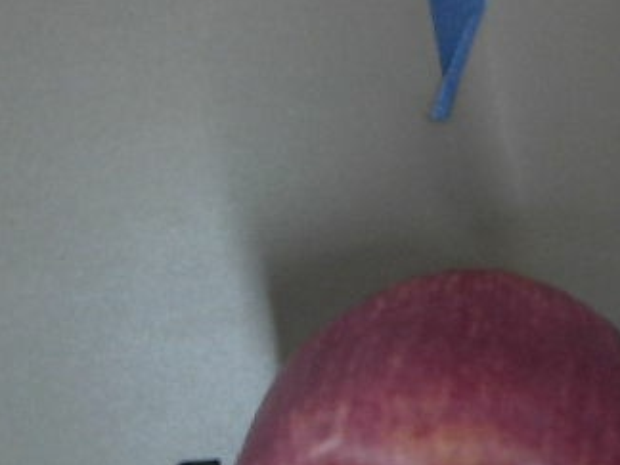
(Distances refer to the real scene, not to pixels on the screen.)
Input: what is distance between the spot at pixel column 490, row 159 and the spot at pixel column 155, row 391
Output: 7.9 centimeters.
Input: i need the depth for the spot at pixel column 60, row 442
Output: 18.5 centimeters.
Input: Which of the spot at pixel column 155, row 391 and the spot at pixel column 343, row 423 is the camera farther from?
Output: The spot at pixel column 155, row 391.
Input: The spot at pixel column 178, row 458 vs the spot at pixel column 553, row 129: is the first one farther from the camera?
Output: Yes.
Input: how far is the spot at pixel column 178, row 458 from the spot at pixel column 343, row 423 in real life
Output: 7.7 centimeters.
